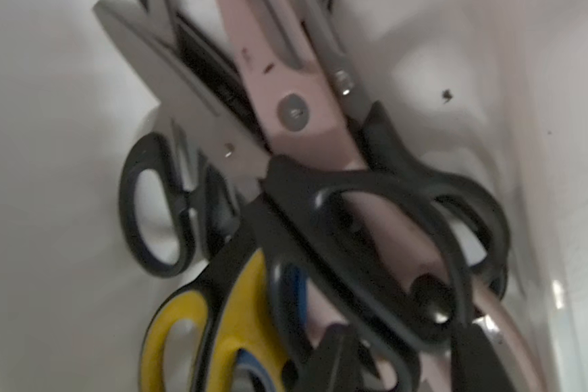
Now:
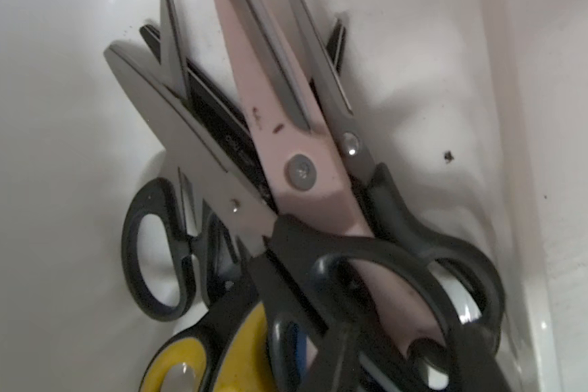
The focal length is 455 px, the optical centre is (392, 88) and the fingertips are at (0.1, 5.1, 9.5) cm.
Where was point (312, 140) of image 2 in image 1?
[304, 78]
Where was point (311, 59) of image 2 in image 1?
out of view
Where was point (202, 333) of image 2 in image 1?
[203, 286]
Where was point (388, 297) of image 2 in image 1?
[389, 234]
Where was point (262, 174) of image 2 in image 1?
[254, 117]
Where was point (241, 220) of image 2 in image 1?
[235, 165]
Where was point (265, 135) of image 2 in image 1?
[256, 76]
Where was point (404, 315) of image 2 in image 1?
[406, 251]
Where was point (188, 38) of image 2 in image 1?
out of view
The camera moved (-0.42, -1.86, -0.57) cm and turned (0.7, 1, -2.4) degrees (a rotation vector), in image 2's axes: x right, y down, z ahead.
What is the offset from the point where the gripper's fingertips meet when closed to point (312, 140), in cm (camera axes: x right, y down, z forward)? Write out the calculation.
In image 1: (304, 78)
Lens distortion: small
With the camera's turn undone = (304, 78) rotated by (-0.7, -1, 2.4) degrees = (296, 80)
Shift in y = 80 − 140 = -60 px
Pixels from centre = 80 − 88 = -8 px
Depth = (focal length × move down − pixels from centre × move ahead) ÷ shift = (455 × (-1.86) − (-8) × (-0.57)) ÷ (-60) = (-846.3 − 4.56) ÷ (-60) = -850.86 ÷ (-60) = 14.2 cm
Right of the camera = (x − centre x) × depth ÷ focal length = (312 − 392) × 14.2 ÷ 455 = -2.5 cm
Down from the camera = (y − centre y) × depth ÷ focal length = (140 − 88) × 14.2 ÷ 455 = 1.6 cm
Offset = (right, down, depth) − fingertips = (-2.5, 1.6, 14.2) − (0.1, 5.1, 9.5) = (-2.6, -3.5, 4.7) cm
Between the fingers? no
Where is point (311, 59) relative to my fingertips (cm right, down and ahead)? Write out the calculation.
In image 1: out of view, so can't triangulate
Depth by eye ≈ 16.3 cm
Right of the camera = (x − centre x) × depth ÷ focal length = (311 − 392) × 16.3 ÷ 455 = -2.9 cm
Down from the camera = (y − centre y) × depth ÷ focal length = (59 − 88) × 16.3 ÷ 455 = -1.0 cm
Offset = (right, down, depth) − fingertips = (-2.9, -1.0, 16.3) − (0.1, 5.1, 9.5) = (-3.0, -6.1, 6.8) cm
Between the fingers? no
